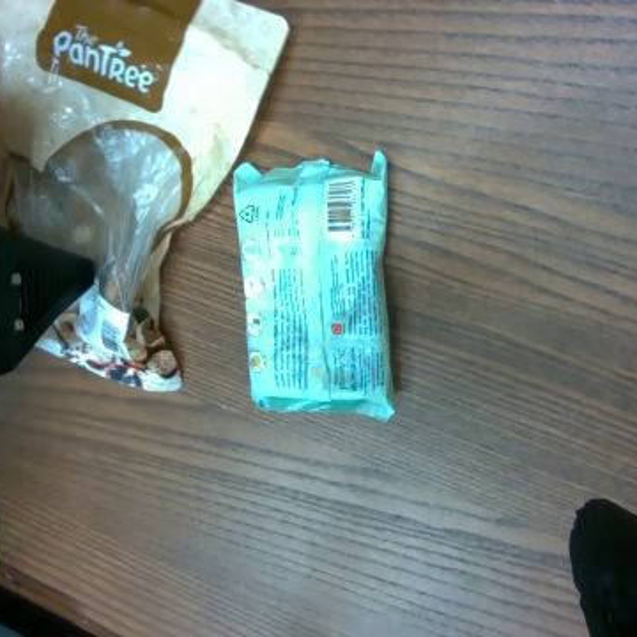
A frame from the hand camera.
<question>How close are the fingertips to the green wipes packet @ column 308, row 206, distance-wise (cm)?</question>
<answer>19.9</answer>
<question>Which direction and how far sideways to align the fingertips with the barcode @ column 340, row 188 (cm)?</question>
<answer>right: 1.9</answer>
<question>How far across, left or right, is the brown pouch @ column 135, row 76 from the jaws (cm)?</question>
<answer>left: 8.3</answer>
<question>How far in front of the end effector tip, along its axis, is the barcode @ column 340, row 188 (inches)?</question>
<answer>7.8</answer>
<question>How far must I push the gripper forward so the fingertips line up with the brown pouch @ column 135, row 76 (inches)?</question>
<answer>9.4</answer>
